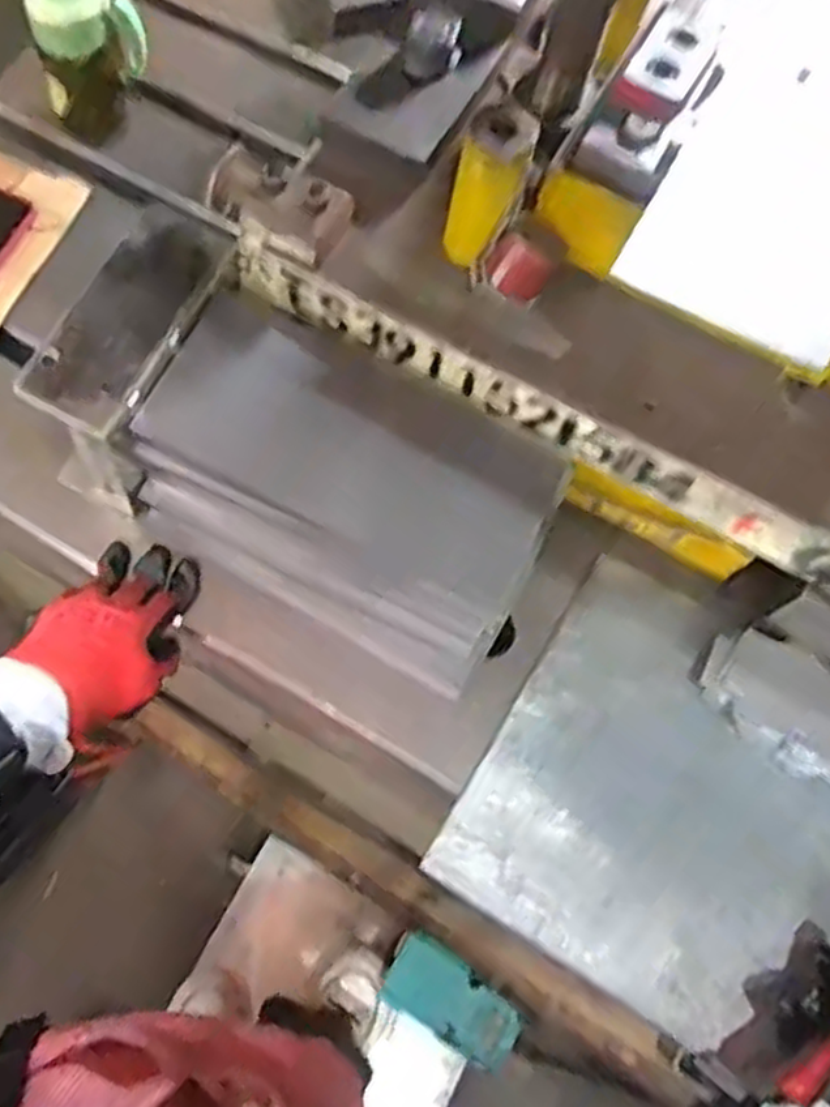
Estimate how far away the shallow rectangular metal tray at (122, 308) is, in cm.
59.1
